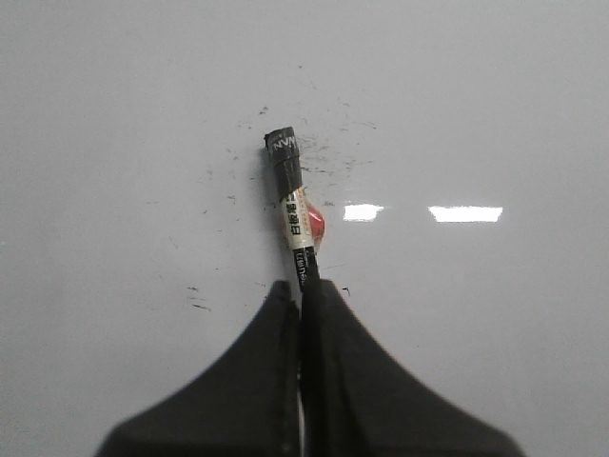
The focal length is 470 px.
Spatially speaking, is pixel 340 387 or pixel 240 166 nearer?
pixel 340 387

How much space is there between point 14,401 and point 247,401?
340 mm

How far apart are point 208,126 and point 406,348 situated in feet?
0.68

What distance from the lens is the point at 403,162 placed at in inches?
13.00

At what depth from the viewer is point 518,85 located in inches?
13.14

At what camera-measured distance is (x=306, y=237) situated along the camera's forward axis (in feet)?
0.81

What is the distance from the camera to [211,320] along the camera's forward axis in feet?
1.06

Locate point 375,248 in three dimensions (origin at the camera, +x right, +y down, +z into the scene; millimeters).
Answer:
(49, 29, 326)

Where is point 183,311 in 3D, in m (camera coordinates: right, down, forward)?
(-0.085, 0.072, 0.324)

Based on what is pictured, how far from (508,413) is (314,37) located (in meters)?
0.29

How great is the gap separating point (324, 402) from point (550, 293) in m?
0.30

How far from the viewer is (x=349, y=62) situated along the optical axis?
0.34 metres

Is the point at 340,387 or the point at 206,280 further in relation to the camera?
the point at 206,280

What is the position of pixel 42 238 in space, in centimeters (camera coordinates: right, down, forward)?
(-18.3, 2.2, 32.8)

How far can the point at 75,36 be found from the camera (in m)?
0.34

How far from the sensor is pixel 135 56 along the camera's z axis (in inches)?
13.22

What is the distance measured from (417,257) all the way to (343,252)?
51mm

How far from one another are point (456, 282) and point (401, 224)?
55mm

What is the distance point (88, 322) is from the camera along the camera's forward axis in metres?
0.32

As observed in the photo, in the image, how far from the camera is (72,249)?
32.7 centimetres
